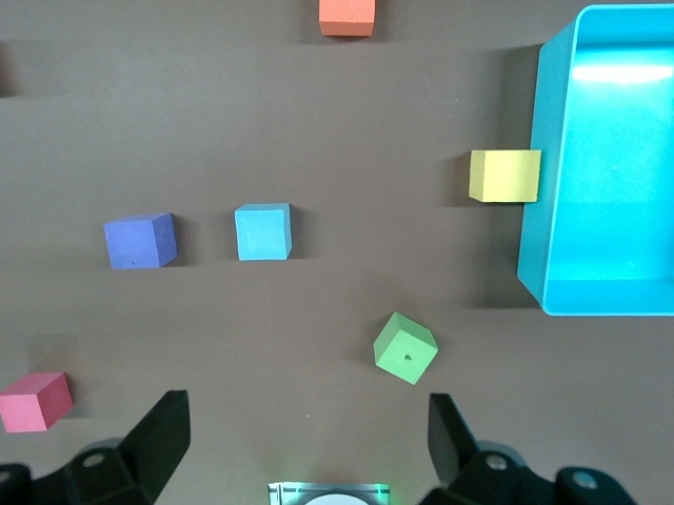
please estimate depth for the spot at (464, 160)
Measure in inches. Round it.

21 in

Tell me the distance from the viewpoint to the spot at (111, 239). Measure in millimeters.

500 mm

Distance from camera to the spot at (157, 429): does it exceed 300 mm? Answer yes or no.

no

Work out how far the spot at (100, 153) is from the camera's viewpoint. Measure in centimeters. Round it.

53 cm

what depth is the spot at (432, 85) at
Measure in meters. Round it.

0.50 m

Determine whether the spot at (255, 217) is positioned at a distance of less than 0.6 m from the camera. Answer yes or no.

yes

